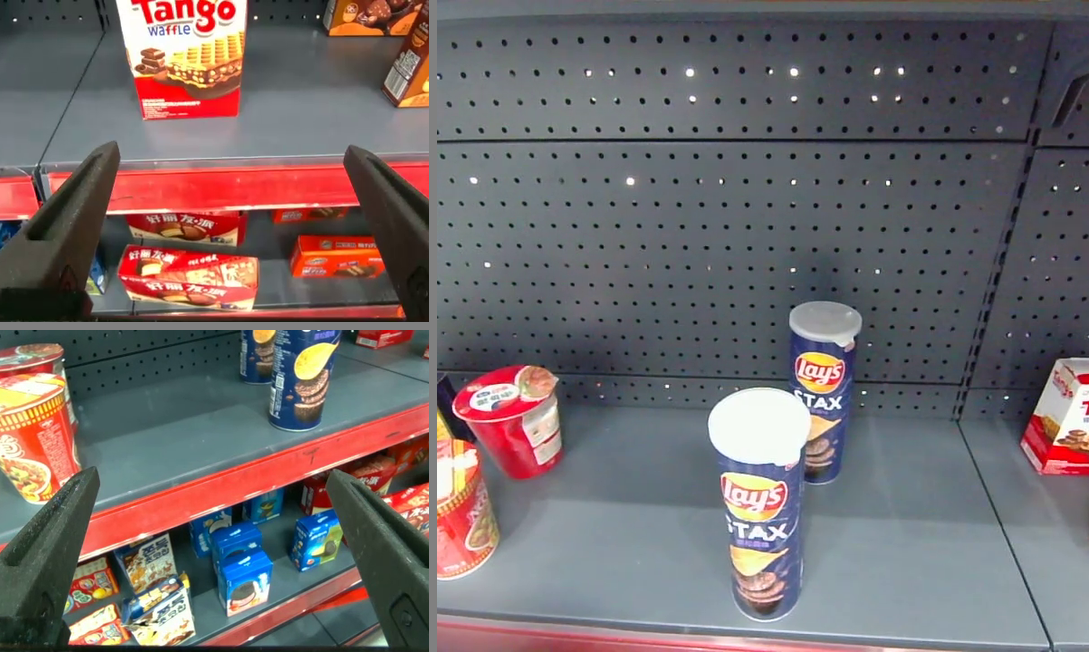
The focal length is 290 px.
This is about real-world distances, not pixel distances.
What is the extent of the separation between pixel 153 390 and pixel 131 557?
0.312 meters

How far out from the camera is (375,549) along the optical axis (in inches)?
3.82

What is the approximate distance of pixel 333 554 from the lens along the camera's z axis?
2.235ft

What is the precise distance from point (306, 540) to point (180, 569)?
0.934 feet

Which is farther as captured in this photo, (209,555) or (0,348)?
(209,555)

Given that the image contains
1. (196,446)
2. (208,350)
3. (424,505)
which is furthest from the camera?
(424,505)

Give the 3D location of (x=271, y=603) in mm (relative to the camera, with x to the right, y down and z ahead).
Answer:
(118, 235, 615)

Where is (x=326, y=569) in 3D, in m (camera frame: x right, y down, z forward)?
(0.252, 0.177, 0.676)

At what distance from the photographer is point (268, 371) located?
0.475 metres

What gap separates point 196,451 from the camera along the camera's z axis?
334mm

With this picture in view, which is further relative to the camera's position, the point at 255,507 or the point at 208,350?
the point at 255,507

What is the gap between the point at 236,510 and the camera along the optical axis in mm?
768

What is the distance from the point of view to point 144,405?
1.444 feet

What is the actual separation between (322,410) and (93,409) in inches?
12.88

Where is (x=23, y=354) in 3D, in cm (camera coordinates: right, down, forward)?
(-22.3, -15.9, 32.0)

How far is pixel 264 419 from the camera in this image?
0.390m

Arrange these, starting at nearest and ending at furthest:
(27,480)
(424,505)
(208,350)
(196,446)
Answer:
1. (27,480)
2. (196,446)
3. (208,350)
4. (424,505)

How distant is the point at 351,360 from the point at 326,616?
77.6 centimetres

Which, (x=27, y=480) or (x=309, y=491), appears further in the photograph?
(x=309, y=491)

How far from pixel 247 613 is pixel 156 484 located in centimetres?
41.8

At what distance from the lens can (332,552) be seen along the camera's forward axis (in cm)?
67.7

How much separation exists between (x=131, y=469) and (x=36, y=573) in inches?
9.86

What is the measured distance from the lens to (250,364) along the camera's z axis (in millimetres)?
471
